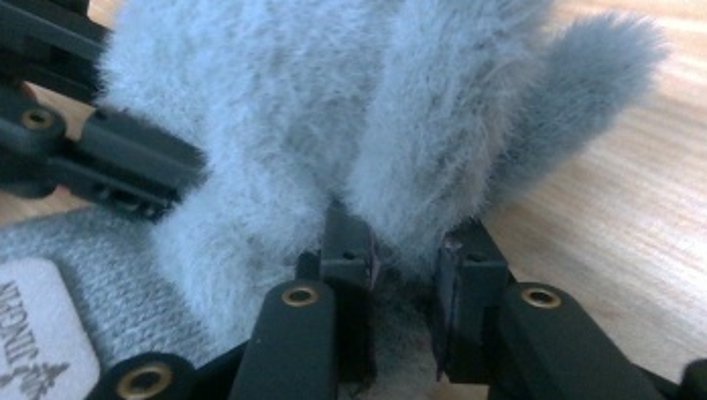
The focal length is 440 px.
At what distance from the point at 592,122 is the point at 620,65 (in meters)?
0.013

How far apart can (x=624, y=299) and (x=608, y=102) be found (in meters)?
0.047

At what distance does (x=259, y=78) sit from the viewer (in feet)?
0.296

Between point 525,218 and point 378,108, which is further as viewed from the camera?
point 525,218

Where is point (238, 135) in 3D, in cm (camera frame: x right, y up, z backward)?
(-2.4, 1.4, -9.3)

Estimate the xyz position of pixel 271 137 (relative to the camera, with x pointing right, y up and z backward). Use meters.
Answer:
(-0.017, 0.013, -0.092)

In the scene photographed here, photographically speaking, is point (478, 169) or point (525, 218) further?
point (525, 218)

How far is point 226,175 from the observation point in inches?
3.69

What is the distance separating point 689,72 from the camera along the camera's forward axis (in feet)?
0.389

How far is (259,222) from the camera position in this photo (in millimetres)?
96

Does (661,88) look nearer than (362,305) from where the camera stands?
No

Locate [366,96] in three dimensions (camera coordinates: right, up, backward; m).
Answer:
(0.003, 0.021, -0.090)

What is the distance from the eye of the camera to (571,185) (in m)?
0.117

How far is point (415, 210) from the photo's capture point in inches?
3.43

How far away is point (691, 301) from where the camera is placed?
0.102 m

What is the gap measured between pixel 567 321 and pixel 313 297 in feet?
0.128

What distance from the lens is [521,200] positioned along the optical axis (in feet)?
0.352

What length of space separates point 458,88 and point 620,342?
0.073 meters

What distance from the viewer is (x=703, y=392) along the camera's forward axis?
53 millimetres

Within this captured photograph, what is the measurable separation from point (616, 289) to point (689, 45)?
0.071 meters
